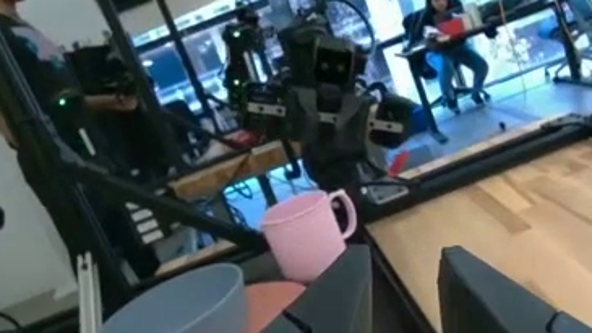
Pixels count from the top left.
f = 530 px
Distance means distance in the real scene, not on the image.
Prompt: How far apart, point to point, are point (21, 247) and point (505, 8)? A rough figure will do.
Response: 388 cm

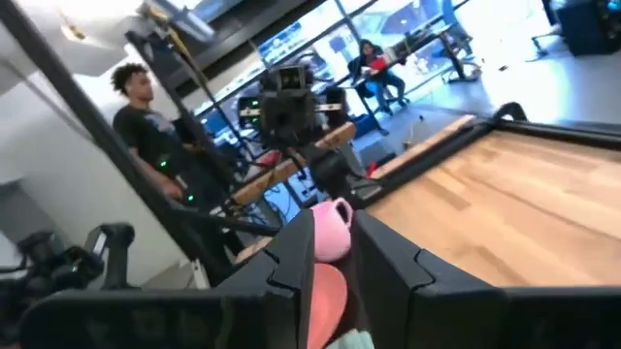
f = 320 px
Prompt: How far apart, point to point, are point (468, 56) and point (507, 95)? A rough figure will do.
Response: 152 cm

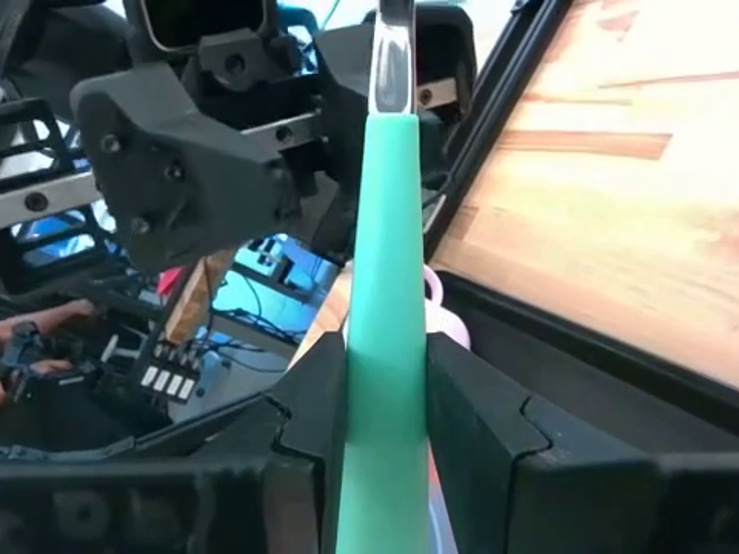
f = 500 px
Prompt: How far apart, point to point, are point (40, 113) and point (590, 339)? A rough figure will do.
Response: 33 cm

